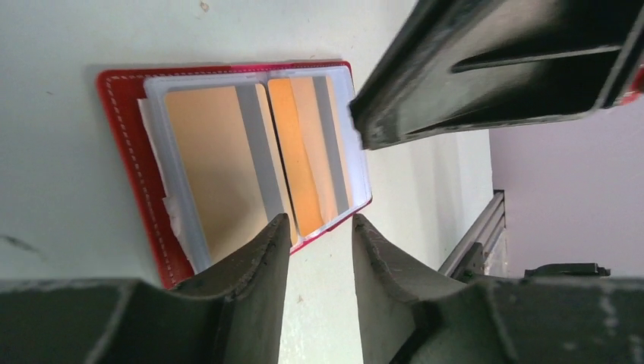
How far does the camera sit from point <492, 44>?
A: 15.5cm B: 10.5cm C: 23.0cm
B
Estimate the distance between the camera and point <273, 275>.
A: 2.6cm B: 9.2cm C: 6.0cm D: 3.9cm
B
In terms of distance from the camera, by what margin does point <495, 173> exceed point <490, 337>?
A: 137.4cm B: 91.5cm C: 60.9cm
C
Tell me how far into the scene point <349, 133> sits, measured from the camera.
A: 42.0cm B: 21.7cm
B
Depth estimate for point <425, 55>, please.
A: 1.0cm B: 4.7cm C: 10.1cm D: 2.2cm
C
